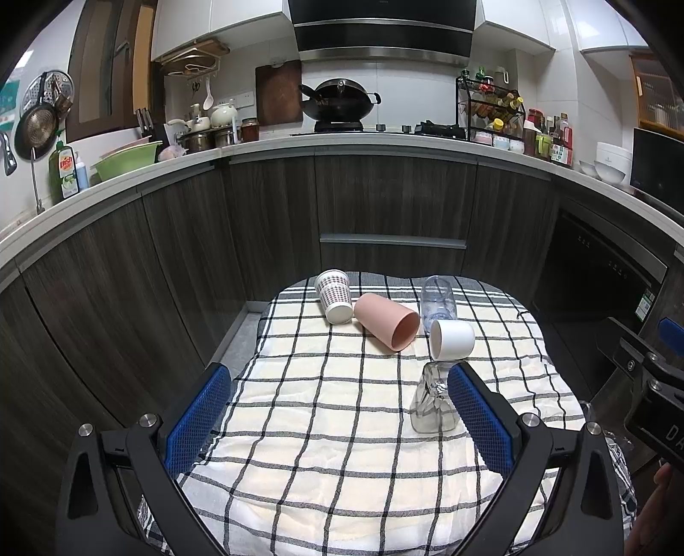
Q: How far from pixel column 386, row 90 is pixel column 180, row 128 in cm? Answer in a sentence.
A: As the crow flies, pixel column 180, row 128 to pixel column 386, row 90 is 118.5 cm.
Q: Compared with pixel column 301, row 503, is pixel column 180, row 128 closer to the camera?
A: no
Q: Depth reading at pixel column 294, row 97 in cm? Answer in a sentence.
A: Looking through the camera, pixel column 294, row 97 is about 115.7 cm away.
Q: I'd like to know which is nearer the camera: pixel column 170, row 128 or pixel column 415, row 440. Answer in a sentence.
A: When pixel column 170, row 128 and pixel column 415, row 440 are compared by distance to the camera, the closer is pixel column 415, row 440.
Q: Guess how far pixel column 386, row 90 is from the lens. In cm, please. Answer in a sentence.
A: The range from the camera to pixel column 386, row 90 is 110.5 cm.
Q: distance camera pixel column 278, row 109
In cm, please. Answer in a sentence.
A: From the viewpoint of this photo, pixel column 278, row 109 is 119.8 cm away.
